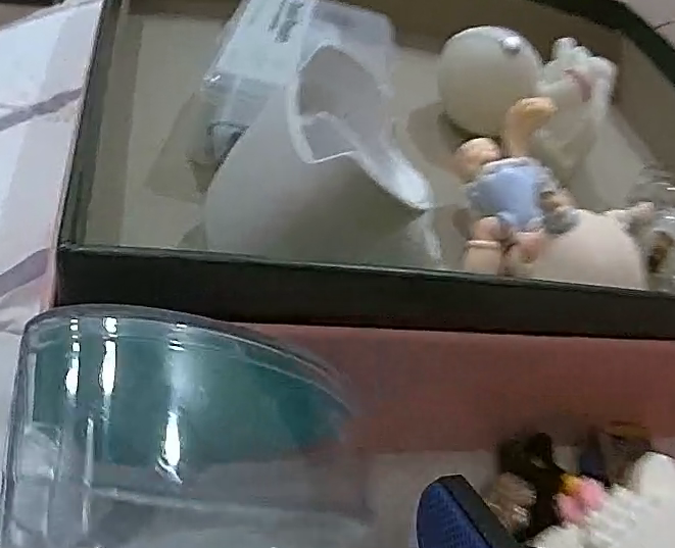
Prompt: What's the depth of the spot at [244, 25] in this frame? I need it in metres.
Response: 0.201 metres

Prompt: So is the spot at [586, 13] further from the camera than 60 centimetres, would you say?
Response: No

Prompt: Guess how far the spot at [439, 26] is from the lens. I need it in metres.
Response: 0.310 metres

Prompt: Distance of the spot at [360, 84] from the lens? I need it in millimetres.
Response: 155 millimetres

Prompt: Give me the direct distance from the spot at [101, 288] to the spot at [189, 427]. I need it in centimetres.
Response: 2.5 centimetres

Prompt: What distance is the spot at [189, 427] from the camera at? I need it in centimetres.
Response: 8.9 centimetres

